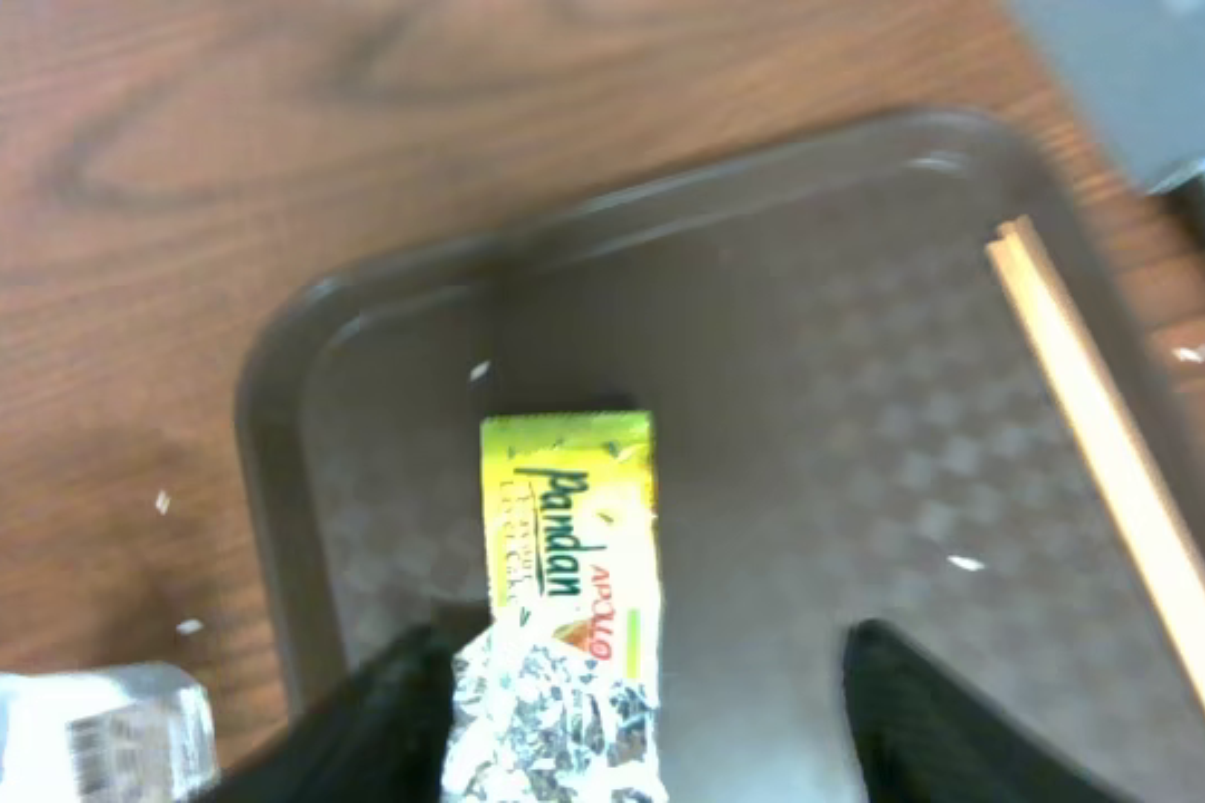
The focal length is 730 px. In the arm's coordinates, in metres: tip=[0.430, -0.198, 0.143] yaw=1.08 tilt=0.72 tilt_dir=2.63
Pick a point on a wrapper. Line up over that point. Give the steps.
Wrapper: at (567, 592)
Going straight down, the gripper lands at: (636, 626)
Offset right in the image ≈ -0.021 m
Offset up in the image ≈ 0.009 m
Image right, in the arm's axes = (cos(yaw), sin(yaw)) = (cos(1.08), sin(1.08)) = (0.471, 0.882)
Image up, in the arm's axes = (-sin(yaw), cos(yaw)) = (-0.882, 0.471)
Move = offset right × image right + offset up × image up = -0.021 × (0.471, 0.882) + 0.009 × (-0.882, 0.471) = (-0.018, -0.014) m
New position = tip + move = (0.430, -0.198) + (-0.018, -0.014) = (0.412, -0.212) m
Length of the move = √((-0.018)² + (-0.014)²) = 0.023 m
Lined up already (within 0.02 m)? 0.023 ≥ 0.02, so no
